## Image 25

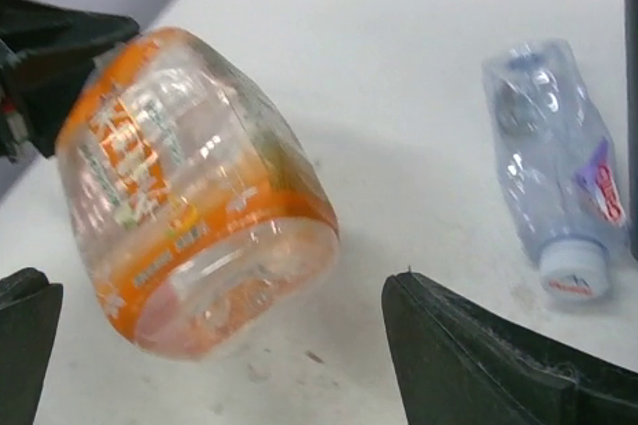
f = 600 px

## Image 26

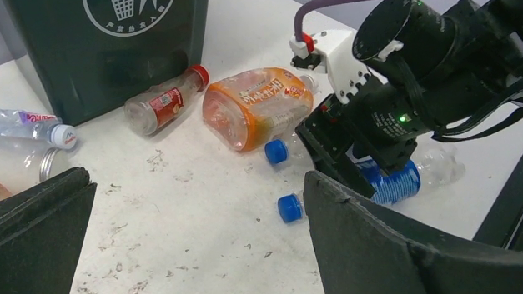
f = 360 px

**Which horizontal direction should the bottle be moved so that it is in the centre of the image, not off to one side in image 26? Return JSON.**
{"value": "right"}

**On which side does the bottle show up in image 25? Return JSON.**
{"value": "left"}

